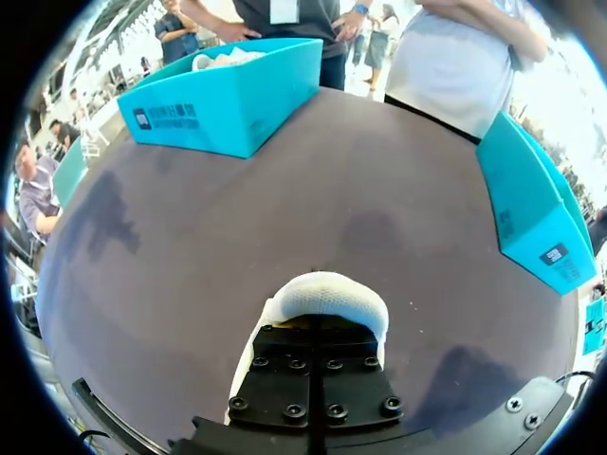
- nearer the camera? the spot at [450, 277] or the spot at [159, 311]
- The spot at [159, 311]
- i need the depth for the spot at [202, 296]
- Approx. 16.7 centimetres
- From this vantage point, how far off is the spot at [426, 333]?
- Approx. 16.2 centimetres
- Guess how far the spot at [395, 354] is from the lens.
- Approx. 15.2 centimetres
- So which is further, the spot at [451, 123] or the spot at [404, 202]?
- The spot at [451, 123]
